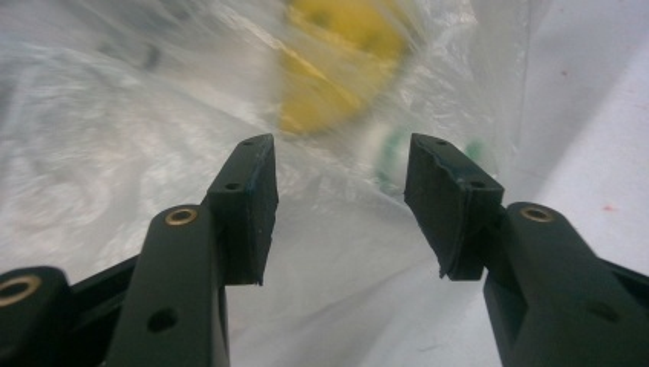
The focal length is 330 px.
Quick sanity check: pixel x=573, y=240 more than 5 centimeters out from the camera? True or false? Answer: True
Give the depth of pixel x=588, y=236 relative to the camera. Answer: ~15.4 centimeters
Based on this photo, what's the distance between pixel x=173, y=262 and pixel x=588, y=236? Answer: ~17.7 centimeters
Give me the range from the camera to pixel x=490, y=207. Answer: ~7.9 centimeters
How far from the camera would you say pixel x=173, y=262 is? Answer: ~6.4 centimeters
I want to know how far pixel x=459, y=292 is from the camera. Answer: ~15.4 centimeters
